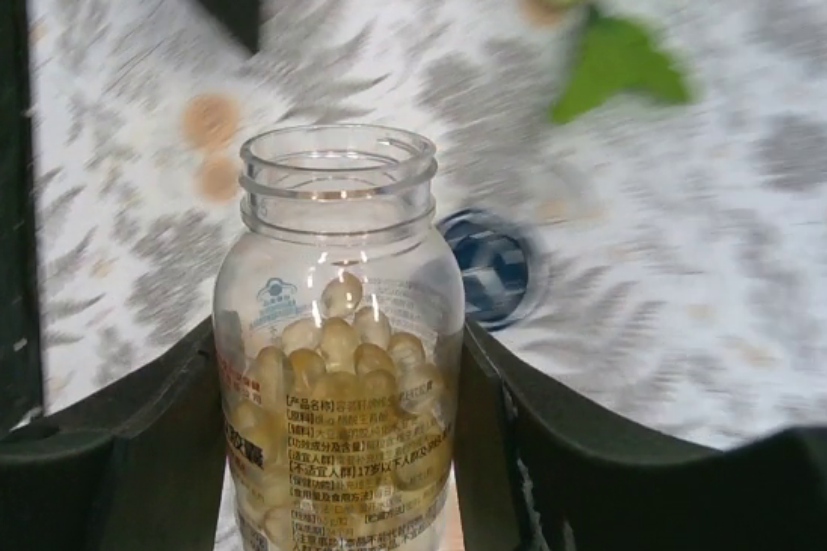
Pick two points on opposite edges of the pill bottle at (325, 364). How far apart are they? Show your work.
Real span ≈ 4.5 cm
Endpoints: (219, 364), (458, 364)
Span in pixels = 458 - 219 = 239 px
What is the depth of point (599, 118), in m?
0.389
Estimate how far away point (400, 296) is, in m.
0.102
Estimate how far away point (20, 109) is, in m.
0.390
